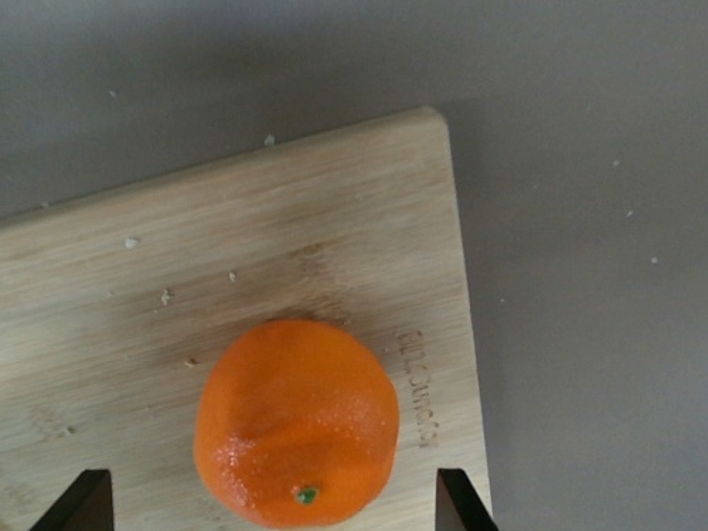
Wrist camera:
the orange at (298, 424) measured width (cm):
7
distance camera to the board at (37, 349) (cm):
21
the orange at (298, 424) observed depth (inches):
7
